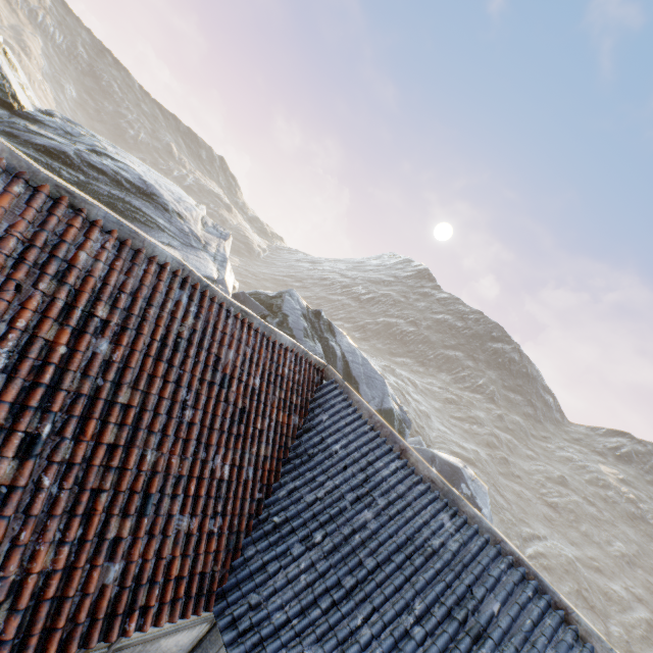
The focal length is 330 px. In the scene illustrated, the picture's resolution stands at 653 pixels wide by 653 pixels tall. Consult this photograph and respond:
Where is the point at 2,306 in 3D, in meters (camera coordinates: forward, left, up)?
(3.02, 2.99, 0.18)

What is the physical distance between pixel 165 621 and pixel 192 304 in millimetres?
3922

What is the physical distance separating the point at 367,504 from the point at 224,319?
394 cm

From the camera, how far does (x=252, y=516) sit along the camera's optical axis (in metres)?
5.17

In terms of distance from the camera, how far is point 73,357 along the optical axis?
345cm

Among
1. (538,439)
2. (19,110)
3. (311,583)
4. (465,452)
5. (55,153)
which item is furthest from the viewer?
(538,439)

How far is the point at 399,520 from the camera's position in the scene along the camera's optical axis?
17.4 ft

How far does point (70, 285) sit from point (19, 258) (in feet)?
1.53

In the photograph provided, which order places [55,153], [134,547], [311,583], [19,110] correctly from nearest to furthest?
[134,547] → [311,583] → [55,153] → [19,110]

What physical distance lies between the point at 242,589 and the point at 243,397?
104 inches

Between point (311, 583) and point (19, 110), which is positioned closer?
point (311, 583)

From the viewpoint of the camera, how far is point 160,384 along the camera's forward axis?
427 centimetres

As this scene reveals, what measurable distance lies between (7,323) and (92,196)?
1733cm

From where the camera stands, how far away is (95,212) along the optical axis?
3.89 metres

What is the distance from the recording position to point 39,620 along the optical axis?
284 centimetres

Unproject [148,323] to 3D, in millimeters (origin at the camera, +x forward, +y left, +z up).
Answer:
(4215, 2298, 33)

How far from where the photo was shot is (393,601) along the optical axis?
4.49m

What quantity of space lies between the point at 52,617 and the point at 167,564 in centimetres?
115

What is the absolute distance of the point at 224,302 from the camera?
551 centimetres

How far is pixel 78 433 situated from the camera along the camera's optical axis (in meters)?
3.39

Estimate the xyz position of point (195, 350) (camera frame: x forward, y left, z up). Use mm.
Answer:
(4863, 1953, -357)

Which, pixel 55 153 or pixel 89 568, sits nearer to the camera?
pixel 89 568

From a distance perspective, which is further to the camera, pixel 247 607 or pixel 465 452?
pixel 465 452
